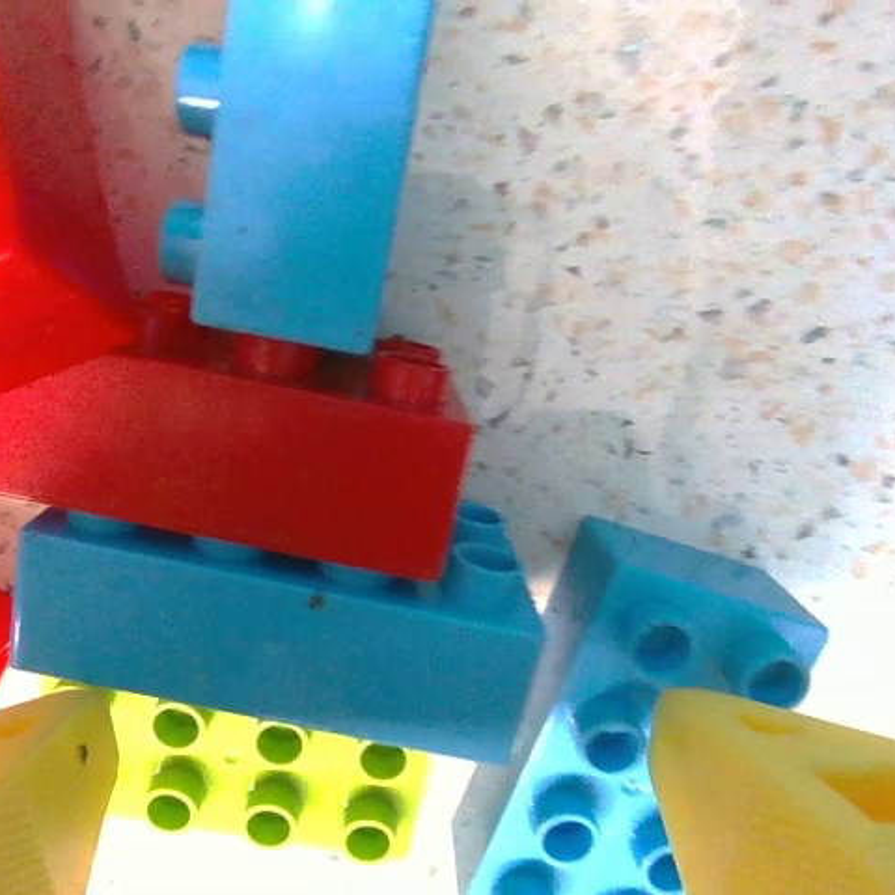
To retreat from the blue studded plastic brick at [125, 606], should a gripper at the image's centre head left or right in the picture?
Right
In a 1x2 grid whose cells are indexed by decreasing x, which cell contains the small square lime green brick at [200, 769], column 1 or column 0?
Column 1
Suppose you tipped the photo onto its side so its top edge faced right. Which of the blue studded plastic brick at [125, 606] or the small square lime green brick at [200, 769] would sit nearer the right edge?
The blue studded plastic brick
